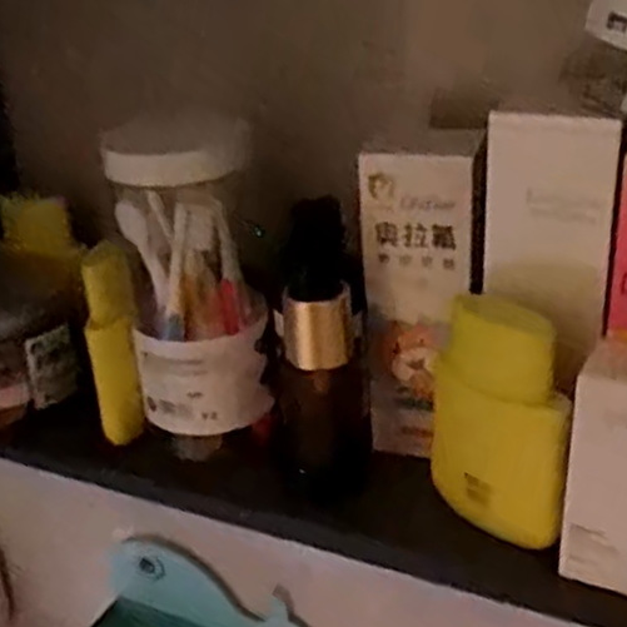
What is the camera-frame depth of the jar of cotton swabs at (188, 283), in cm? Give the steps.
Edge pixels: (173, 111), (205, 459)
True size parallel to the image plane ≈ 15.8 cm
Size in pixels = √((205 − 173)² + (459 − 111)²) = 349 px
Focal length ≈ 970 px
Distance = focal length × true size ÷ size in pixels = 970 × 15.8 ÷ 349 = 43.9 cm
